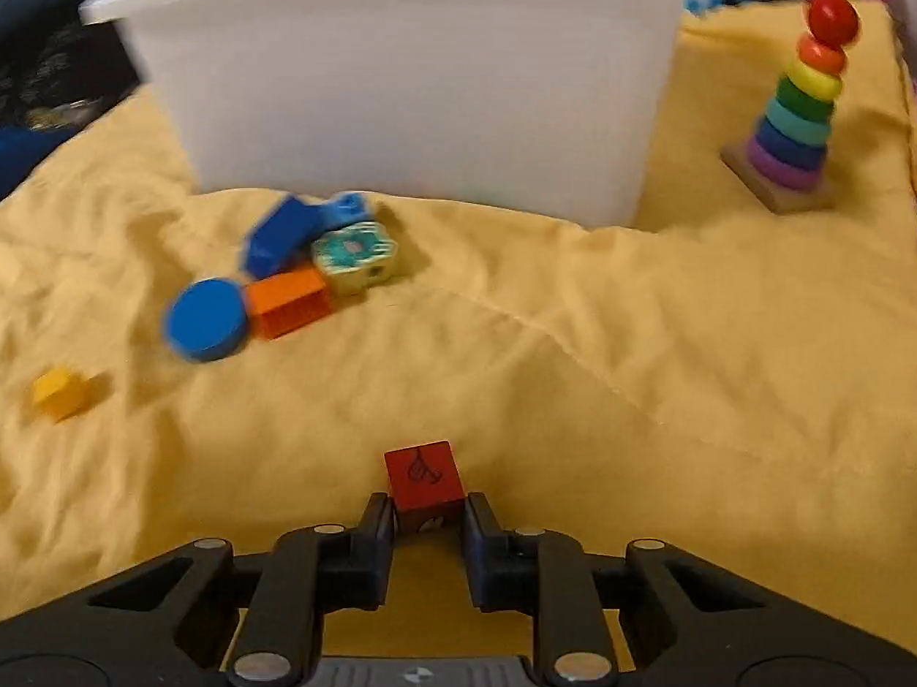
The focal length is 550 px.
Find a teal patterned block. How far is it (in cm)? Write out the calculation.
Pixel: (356, 255)
Edge pixels: (321, 276), (391, 237)
Size in pixels = √((391 - 321)² + (276 - 237)²) = 80 px
True size ≈ 3.3 cm
Distance from the camera = focal length × true size / size in pixels = 550 × 3.3 / 80 = 22.7 cm
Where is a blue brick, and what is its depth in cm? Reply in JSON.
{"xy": [287, 229], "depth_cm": 20.6}
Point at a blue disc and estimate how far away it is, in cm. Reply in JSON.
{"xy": [206, 321], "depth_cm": 20.6}
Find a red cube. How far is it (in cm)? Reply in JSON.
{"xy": [423, 481], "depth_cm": 13.4}
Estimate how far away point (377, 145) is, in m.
0.216
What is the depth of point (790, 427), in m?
0.161
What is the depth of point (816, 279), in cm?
20.0
